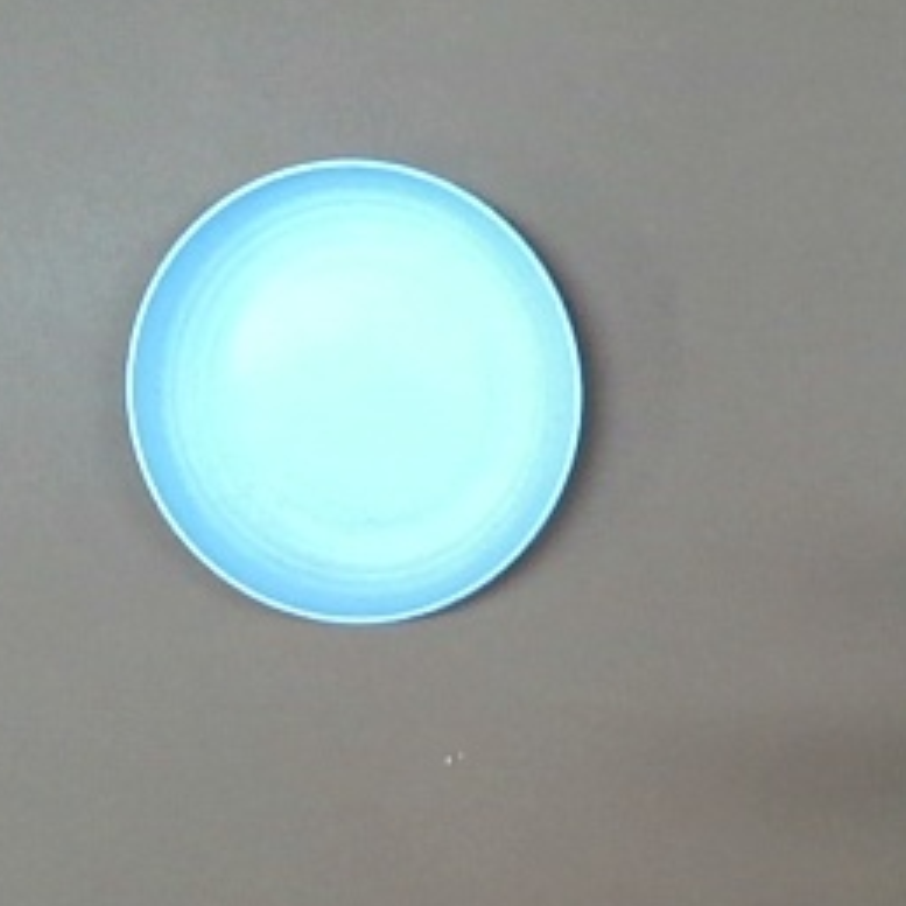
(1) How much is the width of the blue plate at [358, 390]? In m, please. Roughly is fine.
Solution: About 0.20 m, judging by the image.
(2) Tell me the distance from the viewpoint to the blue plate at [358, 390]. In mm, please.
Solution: That's 605 mm.
